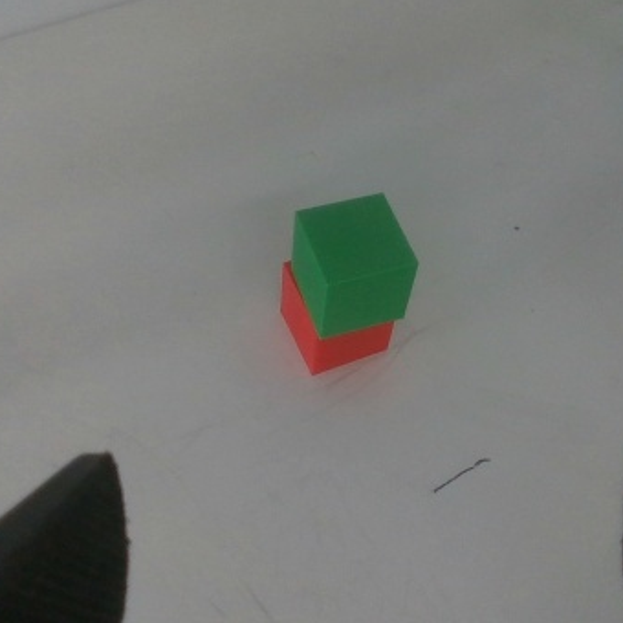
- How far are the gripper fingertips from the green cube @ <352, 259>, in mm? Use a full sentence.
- The green cube @ <352, 259> lies roughly 305 mm from the fingertips.
